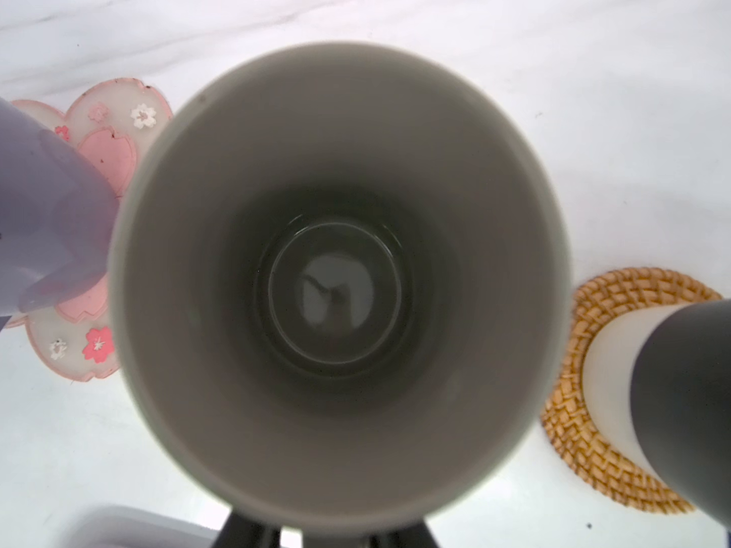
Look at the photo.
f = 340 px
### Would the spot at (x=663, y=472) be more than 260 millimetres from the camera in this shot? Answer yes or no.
No.

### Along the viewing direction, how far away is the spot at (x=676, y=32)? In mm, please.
It's about 203 millimetres away.

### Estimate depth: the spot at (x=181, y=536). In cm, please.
Roughly 16.0 centimetres from the viewpoint.

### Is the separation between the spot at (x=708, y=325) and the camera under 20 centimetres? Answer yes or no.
Yes.

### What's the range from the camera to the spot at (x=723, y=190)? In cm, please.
19.8 centimetres, roughly.

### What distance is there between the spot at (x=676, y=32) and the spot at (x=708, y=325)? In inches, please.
Looks like 6.3 inches.

